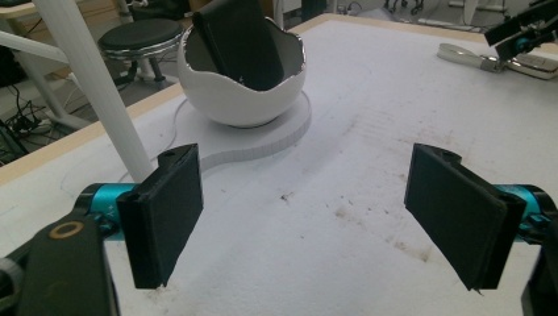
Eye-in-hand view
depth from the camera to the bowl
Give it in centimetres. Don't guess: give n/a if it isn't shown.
approx. 26.5 centimeters

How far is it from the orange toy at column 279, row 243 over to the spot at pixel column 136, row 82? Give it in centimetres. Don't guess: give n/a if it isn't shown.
n/a

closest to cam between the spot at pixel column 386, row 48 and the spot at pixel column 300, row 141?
the spot at pixel column 300, row 141

